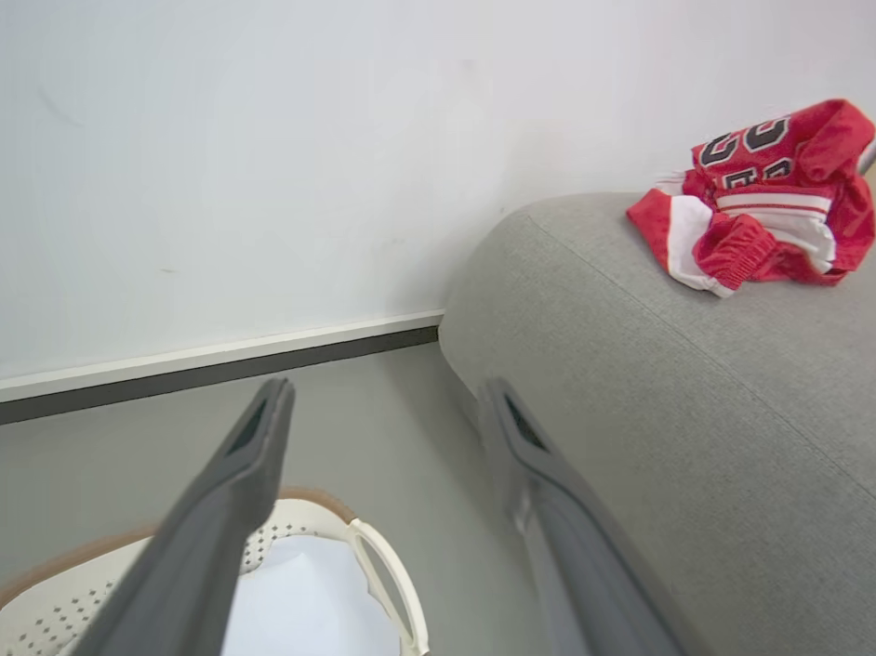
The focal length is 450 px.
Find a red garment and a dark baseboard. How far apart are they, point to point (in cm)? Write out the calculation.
Red garment: at (780, 226), depth ≈ 39.4 cm
Dark baseboard: at (53, 402), depth ≈ 56.4 cm
Offset in the image plane ≈ 79.2 cm
Depth offset = 56.4 − 39.4 = 17.0 cm
Straight-line distance = √(offset in the image plane² + depth offset²) = √(79.2² + 17.0²) = 81.0 cm
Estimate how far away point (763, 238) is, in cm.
37.0
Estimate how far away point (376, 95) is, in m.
0.494
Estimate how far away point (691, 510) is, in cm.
36.6
